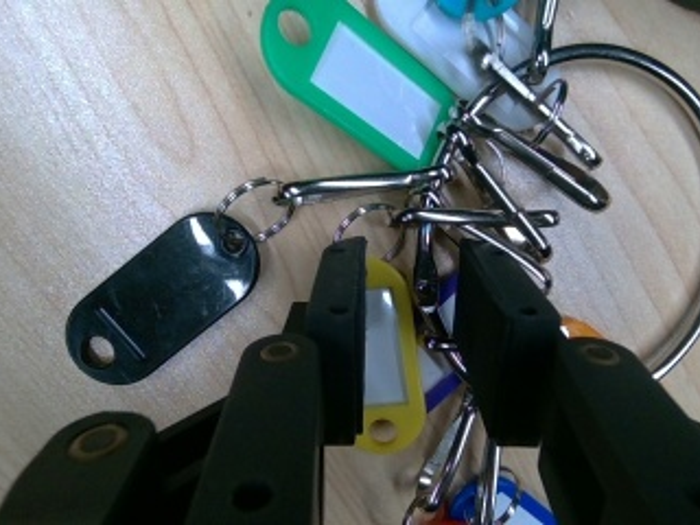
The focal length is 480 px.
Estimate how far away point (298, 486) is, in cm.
4.8
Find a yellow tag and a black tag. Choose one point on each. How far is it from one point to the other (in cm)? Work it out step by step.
Yellow tag: pixel (388, 362), depth ≈ 9.5 cm
Black tag: pixel (165, 296), depth ≈ 10.5 cm
Gap in the image plane ≈ 5.1 cm
Depth gap = 10.5 − 9.5 = 1.0 cm
Straight-line distance = √(gap in the image plane² + depth gap²) = √(5.1² + 1.0²) = 5.2 cm
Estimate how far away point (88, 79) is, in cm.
9.6
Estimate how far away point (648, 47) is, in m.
0.113
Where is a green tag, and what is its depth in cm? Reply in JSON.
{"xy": [359, 84], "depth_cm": 10.0}
